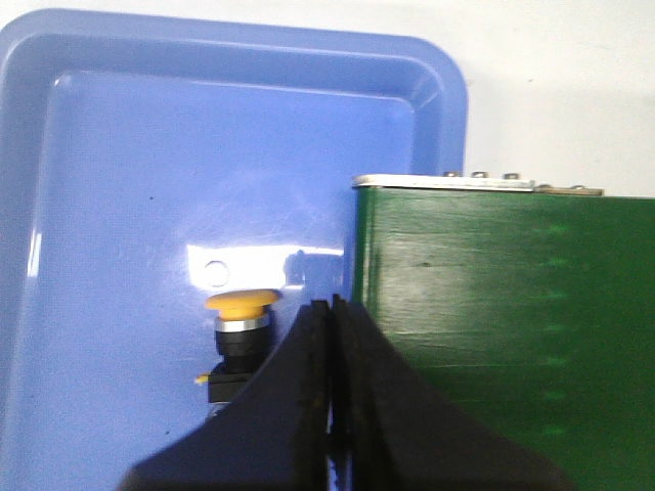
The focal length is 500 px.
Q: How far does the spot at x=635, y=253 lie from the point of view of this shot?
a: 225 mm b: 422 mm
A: a: 225 mm
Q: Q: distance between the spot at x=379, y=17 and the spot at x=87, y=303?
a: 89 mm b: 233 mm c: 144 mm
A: b: 233 mm
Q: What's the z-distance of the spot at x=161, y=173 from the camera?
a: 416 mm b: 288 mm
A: b: 288 mm
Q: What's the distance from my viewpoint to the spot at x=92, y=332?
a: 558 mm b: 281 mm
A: b: 281 mm
